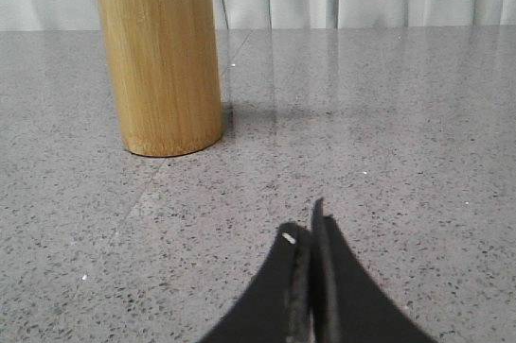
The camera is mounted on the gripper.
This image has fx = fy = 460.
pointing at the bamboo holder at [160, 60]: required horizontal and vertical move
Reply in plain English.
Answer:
Lining up the fingers on the bamboo holder means moving them 10.2 centimeters left and 0.2 centimeters up.
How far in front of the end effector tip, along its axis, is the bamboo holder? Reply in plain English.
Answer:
Counting only the direction the gripper points, the bamboo holder is ahead of the jaw tips by 22.2 centimeters.
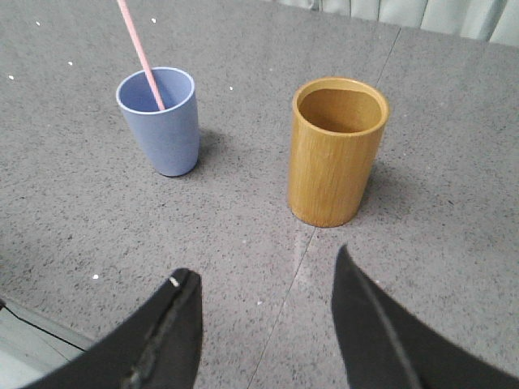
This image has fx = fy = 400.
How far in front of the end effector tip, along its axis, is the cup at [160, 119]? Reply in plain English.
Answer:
Counting only the direction the gripper points, the cup at [160, 119] is ahead of the jaw tips by 28.8 centimeters.
